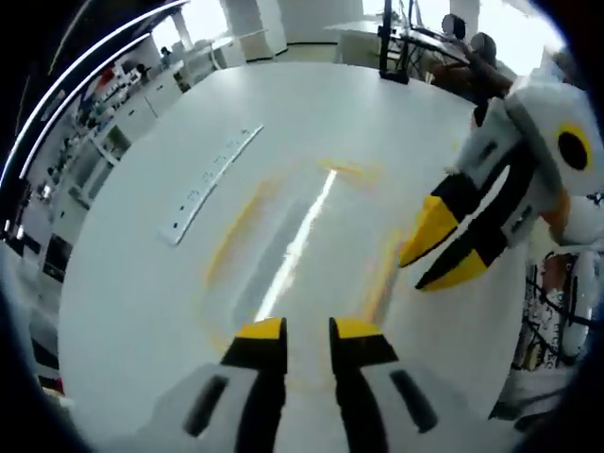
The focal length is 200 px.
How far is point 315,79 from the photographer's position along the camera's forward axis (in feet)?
1.524

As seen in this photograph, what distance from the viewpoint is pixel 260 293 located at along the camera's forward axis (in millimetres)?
223

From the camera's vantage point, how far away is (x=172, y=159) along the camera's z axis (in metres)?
0.380

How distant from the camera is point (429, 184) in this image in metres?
0.262

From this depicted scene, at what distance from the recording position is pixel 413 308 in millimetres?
191

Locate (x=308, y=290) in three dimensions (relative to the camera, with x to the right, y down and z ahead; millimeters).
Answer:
(2, 72, 219)

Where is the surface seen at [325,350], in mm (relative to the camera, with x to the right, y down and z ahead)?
(20, 134, 185)

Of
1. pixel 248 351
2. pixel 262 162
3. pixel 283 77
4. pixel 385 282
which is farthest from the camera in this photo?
pixel 283 77

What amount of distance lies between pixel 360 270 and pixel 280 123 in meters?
0.323

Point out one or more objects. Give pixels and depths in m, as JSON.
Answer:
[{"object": "storage box", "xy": [297, 247], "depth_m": 0.244}, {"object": "white power strip", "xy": [209, 181], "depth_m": 0.318}]

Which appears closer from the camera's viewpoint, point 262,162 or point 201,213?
point 201,213

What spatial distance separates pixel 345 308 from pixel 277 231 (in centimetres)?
12.8

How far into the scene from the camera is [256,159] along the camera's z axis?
325mm

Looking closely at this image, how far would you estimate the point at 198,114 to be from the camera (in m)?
0.469

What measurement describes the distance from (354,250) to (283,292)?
3.82 inches

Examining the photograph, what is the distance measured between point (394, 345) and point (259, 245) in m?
0.205

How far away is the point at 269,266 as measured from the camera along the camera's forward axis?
23.7 centimetres

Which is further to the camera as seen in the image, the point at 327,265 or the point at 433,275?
the point at 327,265
